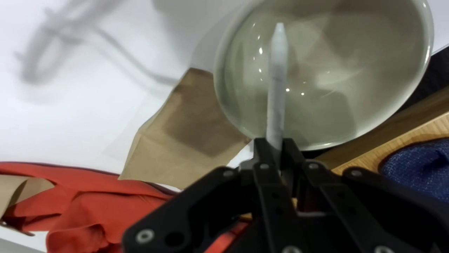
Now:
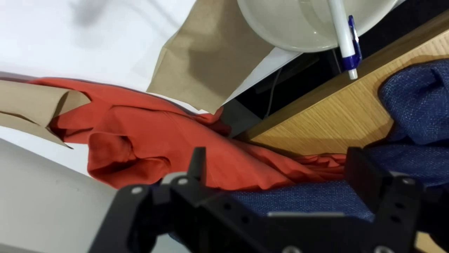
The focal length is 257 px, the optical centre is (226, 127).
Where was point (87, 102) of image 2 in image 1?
[50, 187]
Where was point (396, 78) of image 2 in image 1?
[398, 156]
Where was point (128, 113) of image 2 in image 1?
[97, 200]
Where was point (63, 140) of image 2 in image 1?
[21, 230]
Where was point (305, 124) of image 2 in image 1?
hidden
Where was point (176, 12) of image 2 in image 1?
[150, 99]
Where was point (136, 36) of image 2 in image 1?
[106, 121]
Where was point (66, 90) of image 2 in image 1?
[23, 179]
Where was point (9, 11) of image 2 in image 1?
out of view
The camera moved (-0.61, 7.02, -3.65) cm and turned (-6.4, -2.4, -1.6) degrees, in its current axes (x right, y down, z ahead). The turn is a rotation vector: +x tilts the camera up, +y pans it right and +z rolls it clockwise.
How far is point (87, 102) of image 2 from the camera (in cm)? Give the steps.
Same point in image 1: (50, 187)
Lens distortion: small
Corrected for the turn = (50, 187) rotated by (6.4, 2.4, 1.6) degrees = (67, 152)
Disparity in y = 152 − 102 = 50 px
Pixels from centre = 152 − 127 = 25 px
Depth = (focal length × move down − pixels from centre × move ahead) / disparity = (257 × 7.02 − 25 × (-3.65)) / 50 = (1804.14 − (-91.25)) / 50 = 1895.39 / 50 = 37.9 cm
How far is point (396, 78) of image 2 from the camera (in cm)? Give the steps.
Same point in image 1: (398, 156)
Lens distortion: small
Corrected for the turn = (398, 156) rotated by (6.4, 2.4, 1.6) degrees = (412, 133)
Disparity in y = 133 − 78 = 55 px
Pixels from centre = 133 − 127 = 6 px
Depth = (focal length × move down − pixels from centre × move ahead) / disparity = (257 × 7.02 − 6 × (-3.65)) / 55 = (1804.14 − (-21.9)) / 55 = 1826.04 / 55 = 33.2 cm
